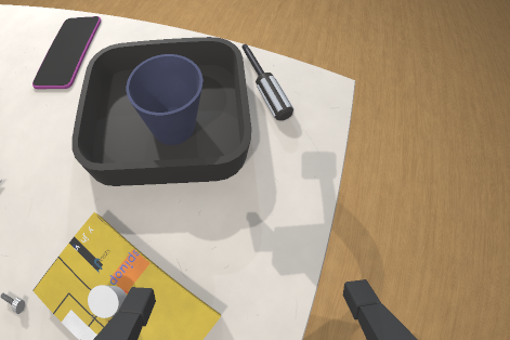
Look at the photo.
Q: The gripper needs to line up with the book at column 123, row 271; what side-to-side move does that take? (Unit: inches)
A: 4.8 to the left
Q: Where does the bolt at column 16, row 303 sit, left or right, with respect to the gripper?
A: left
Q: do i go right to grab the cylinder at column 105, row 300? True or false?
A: false
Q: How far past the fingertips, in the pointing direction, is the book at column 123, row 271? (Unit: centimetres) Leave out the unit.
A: 15.3
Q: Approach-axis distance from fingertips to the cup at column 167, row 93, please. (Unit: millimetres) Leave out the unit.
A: 268
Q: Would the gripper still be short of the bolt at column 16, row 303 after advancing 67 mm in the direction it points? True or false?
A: true
